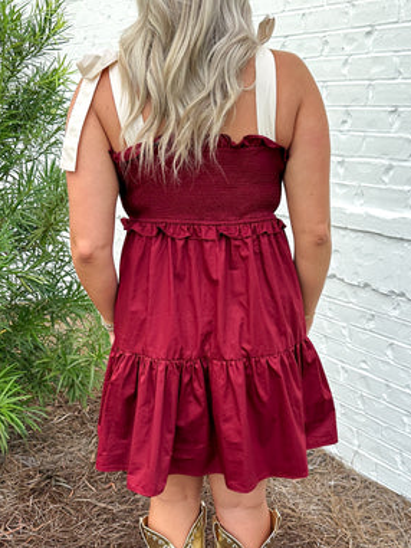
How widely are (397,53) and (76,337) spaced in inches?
66.2

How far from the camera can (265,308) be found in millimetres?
1351

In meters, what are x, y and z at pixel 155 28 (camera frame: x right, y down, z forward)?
(-0.09, -0.47, 1.23)

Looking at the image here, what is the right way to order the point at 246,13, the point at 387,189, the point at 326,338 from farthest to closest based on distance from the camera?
the point at 326,338 > the point at 387,189 > the point at 246,13

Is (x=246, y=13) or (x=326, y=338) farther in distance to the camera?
(x=326, y=338)

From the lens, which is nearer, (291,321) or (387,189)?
(291,321)

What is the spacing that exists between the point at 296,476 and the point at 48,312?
4.76 ft

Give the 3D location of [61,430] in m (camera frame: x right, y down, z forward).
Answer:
(-0.68, 0.74, 2.90)

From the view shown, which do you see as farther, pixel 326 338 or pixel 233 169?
pixel 326 338

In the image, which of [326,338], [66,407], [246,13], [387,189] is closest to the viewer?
[246,13]

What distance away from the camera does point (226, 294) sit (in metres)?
1.32

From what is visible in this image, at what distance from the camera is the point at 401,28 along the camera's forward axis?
2034 millimetres

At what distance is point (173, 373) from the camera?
1.33 metres

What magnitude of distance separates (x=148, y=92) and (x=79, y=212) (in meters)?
0.28

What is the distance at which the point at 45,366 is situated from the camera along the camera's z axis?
251 centimetres

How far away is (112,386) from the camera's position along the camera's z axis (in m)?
1.41

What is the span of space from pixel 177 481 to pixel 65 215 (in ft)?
4.26

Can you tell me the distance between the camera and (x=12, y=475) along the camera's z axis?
2.54 m

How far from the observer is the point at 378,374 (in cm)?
236

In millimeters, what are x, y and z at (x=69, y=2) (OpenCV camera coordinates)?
(-882, -1767, 4232)

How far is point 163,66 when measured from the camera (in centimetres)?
122

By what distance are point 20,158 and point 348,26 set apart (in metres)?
1.31

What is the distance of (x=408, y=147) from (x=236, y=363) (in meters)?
1.14
